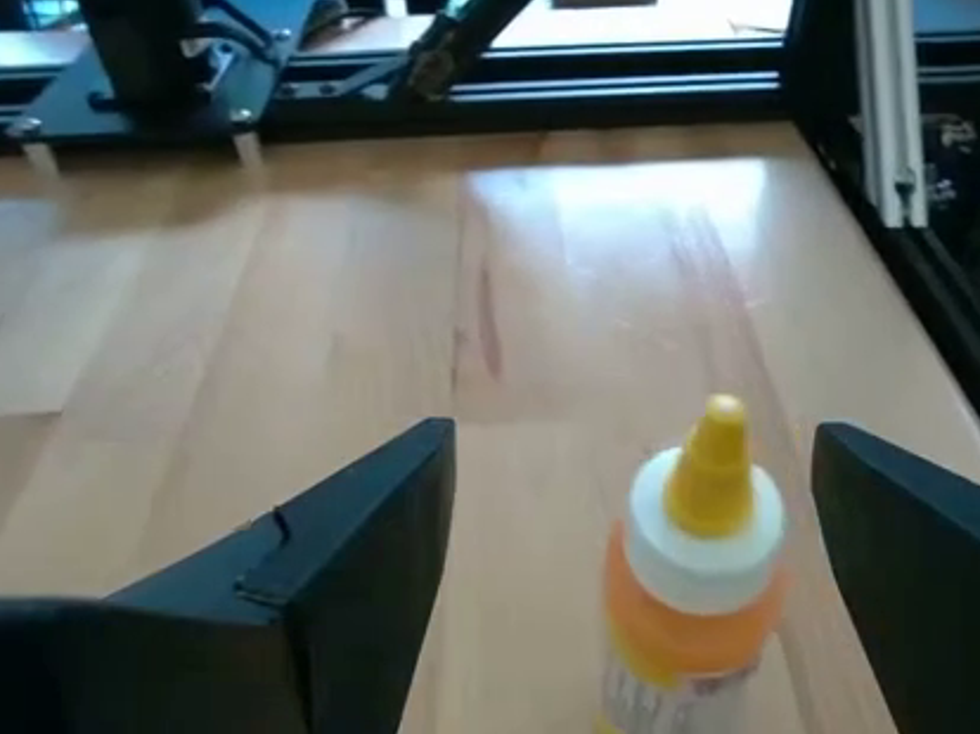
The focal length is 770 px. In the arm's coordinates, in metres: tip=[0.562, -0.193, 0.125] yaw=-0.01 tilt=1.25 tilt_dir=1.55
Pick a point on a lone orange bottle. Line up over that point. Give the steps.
Lone orange bottle: pixel (692, 574)
Where the gripper would land: below the image
Error right in the image: about 0.013 m
Error up in the image: about -0.001 m
Image right, in the arm's axes = (cos(yaw), sin(yaw)) = (cos(-0.01), sin(-0.01)) = (1.000, -0.010)
Image up, in the arm's axes = (-sin(yaw), cos(yaw)) = (0.010, 1.000)
Move = error right * image right + error up * image up = 0.013 * (1.000, -0.010) + (-0.001) * (0.010, 1.000) = (0.013, -0.001) m
Goal = tip + move = (0.562, -0.193) + (0.013, -0.001) = (0.575, -0.194) m
Distance to move = sqrt(0.013^2 + (-0.001)^2) = 0.013 m
Already lined up (within 0.02 m)? 0.013 < 0.02, so yes
